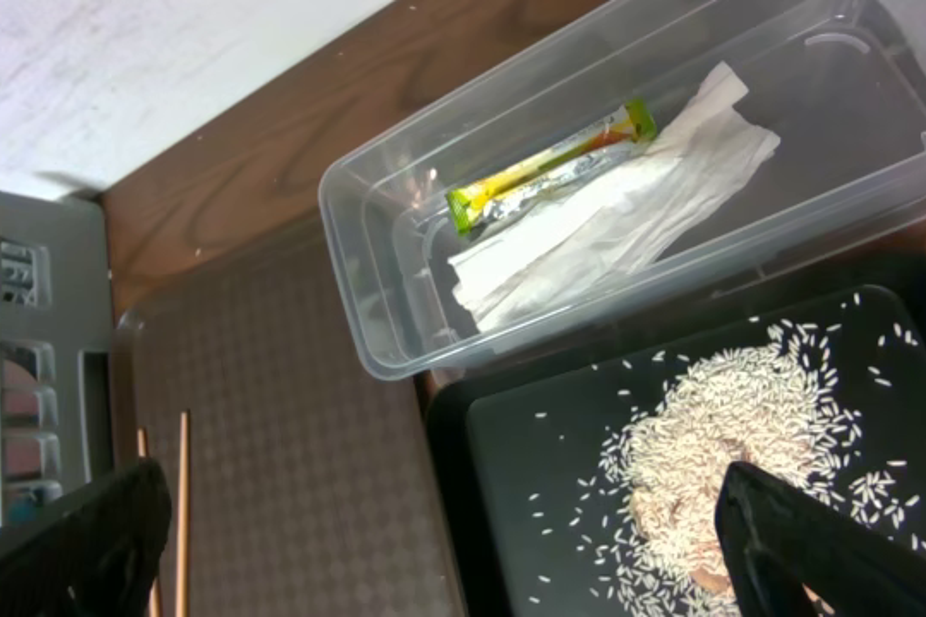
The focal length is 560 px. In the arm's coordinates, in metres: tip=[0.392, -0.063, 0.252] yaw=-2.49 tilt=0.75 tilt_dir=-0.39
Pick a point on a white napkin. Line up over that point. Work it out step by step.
White napkin: at (595, 233)
Going straight down, the gripper lands at: (628, 448)
Offset right in the picture: about -0.009 m
Offset up in the picture: about 0.128 m
Picture right, in the arm's axes = (cos(yaw), sin(yaw)) = (cos(-2.49), sin(-2.49)) = (-0.795, -0.606)
Picture up, in the arm's axes = (-sin(yaw), cos(yaw)) = (0.606, -0.795)
Move = offset right * picture right + offset up * picture up = -0.009 * (-0.795, -0.606) + 0.128 * (0.606, -0.795) = (0.085, -0.096) m
Target = tip + move = (0.392, -0.063) + (0.085, -0.096) = (0.477, -0.159) m
Length of the move = sqrt(0.085^2 + (-0.096)^2) = 0.128 m
Lined up before moving (within 0.02 m)? 0.128 >= 0.02, so no
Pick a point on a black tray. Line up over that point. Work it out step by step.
Black tray: at (503, 460)
Going straight down, the gripper lands at: (628, 448)
Offset right in the picture: about -0.077 m
Offset up in the picture: about -0.009 m
Picture right, in the arm's axes = (cos(yaw), sin(yaw)) = (cos(-2.49), sin(-2.49)) = (-0.795, -0.606)
Picture up, in the arm's axes = (-sin(yaw), cos(yaw)) = (0.606, -0.795)
Move = offset right * picture right + offset up * picture up = -0.077 * (-0.795, -0.606) + (-0.009) * (0.606, -0.795) = (0.056, 0.054) m
Target = tip + move = (0.392, -0.063) + (0.056, 0.054) = (0.448, -0.009) m
Length of the move = sqrt(0.056^2 + 0.054^2) = 0.078 m
Lined up before moving (within 0.02 m)? 0.078 >= 0.02, so no
